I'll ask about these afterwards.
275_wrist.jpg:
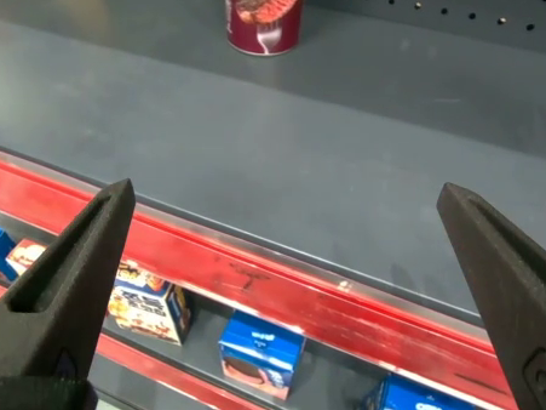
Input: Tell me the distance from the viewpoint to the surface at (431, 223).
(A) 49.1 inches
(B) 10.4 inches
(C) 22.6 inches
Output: B
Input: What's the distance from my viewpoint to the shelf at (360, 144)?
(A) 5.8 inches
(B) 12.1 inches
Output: B
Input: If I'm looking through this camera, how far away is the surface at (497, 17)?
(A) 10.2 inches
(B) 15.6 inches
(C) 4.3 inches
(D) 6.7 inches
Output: B
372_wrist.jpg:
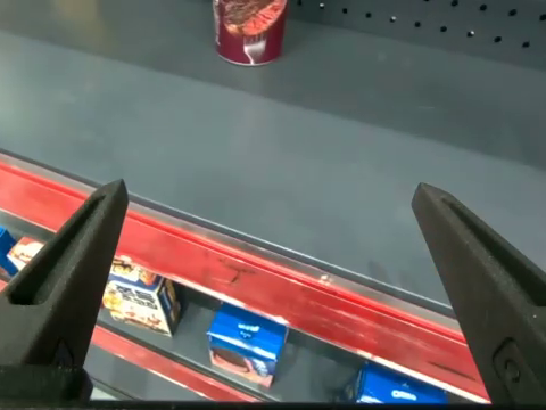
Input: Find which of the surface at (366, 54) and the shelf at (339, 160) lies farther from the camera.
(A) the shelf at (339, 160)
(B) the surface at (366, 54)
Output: B
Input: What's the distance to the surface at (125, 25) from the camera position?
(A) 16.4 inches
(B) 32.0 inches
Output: A
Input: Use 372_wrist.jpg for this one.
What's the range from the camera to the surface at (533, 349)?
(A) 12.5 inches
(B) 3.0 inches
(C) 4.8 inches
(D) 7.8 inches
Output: B
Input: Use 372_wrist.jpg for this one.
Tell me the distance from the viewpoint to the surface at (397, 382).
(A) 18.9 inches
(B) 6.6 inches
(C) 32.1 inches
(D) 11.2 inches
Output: A
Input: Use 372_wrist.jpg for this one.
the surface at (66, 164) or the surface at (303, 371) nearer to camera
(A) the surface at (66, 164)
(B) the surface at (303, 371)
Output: A
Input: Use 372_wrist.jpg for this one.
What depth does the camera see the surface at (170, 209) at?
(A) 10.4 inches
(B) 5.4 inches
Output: A
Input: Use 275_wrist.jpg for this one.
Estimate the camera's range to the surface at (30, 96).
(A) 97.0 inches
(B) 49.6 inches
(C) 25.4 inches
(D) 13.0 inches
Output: D
